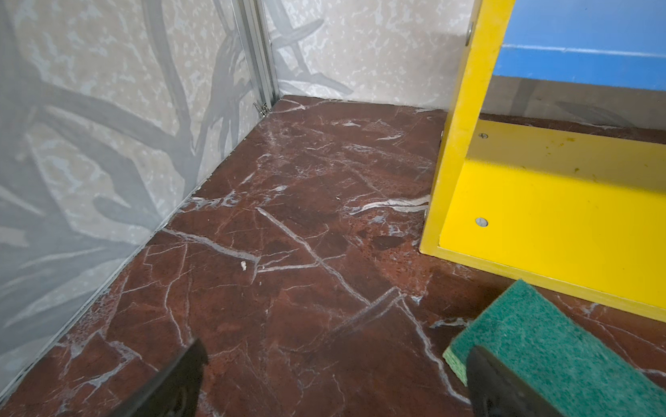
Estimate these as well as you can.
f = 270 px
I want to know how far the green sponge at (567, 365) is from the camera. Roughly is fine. 15 cm
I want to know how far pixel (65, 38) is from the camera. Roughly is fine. 22 cm
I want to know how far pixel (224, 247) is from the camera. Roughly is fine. 24 cm
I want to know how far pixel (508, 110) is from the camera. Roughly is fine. 39 cm
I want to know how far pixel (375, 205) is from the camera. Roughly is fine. 26 cm
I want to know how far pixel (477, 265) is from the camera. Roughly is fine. 20 cm
